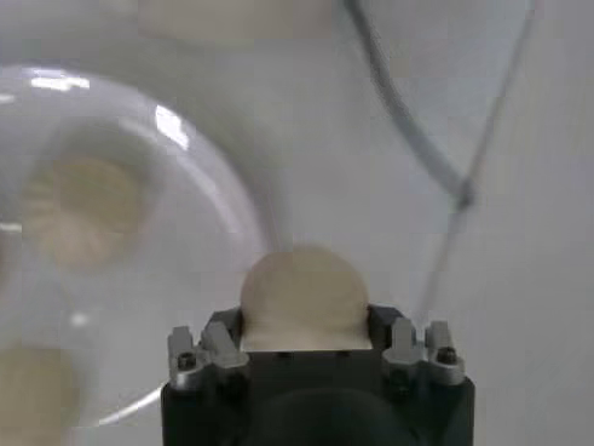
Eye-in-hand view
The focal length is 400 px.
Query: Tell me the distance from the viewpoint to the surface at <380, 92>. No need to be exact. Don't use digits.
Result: Thirty-seven centimetres
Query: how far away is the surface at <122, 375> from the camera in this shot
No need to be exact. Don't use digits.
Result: Thirty centimetres
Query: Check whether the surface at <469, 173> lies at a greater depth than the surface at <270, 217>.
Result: Yes
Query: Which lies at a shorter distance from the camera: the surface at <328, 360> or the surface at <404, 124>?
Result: The surface at <328, 360>
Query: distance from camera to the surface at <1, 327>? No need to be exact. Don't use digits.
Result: Twenty-eight centimetres
